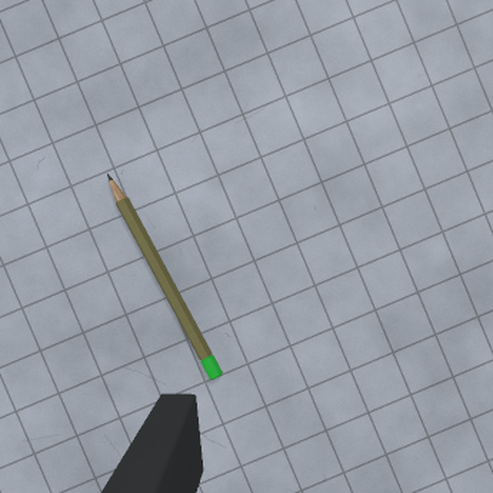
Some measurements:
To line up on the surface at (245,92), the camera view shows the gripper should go up.
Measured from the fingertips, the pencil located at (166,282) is 21cm away.
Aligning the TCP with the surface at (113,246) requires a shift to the left.
